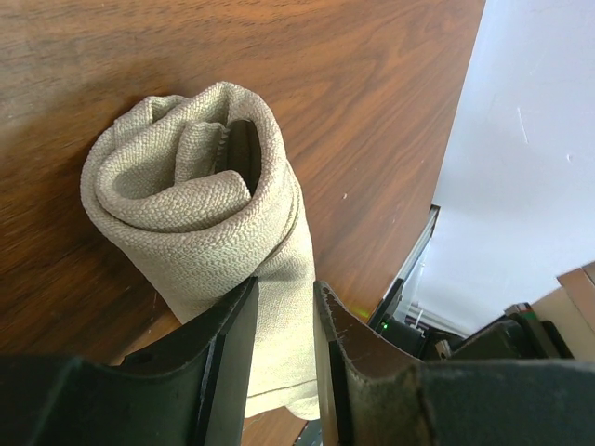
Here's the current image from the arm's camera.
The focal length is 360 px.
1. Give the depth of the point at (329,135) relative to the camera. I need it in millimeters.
Approximately 207 mm
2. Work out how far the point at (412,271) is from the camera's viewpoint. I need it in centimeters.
Approximately 69.4 cm
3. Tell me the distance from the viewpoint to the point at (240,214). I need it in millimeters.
Approximately 101 mm
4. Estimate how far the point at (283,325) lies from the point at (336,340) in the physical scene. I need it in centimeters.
Approximately 9.0 cm
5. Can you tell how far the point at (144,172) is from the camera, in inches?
Approximately 3.9 in
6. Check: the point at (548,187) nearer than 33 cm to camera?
No
